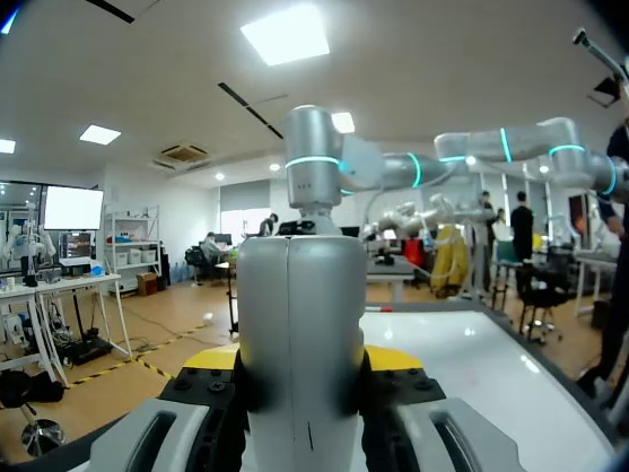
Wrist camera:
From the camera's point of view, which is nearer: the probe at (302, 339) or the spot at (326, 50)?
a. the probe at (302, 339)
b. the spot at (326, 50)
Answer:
a
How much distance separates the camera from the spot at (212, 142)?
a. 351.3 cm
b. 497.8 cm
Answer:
a
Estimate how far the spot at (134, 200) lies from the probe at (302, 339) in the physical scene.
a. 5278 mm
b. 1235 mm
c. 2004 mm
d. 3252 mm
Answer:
a
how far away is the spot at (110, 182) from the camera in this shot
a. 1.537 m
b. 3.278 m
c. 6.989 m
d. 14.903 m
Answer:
b
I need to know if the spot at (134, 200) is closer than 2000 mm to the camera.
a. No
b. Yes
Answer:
a
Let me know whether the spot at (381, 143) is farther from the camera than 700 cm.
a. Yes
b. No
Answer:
b
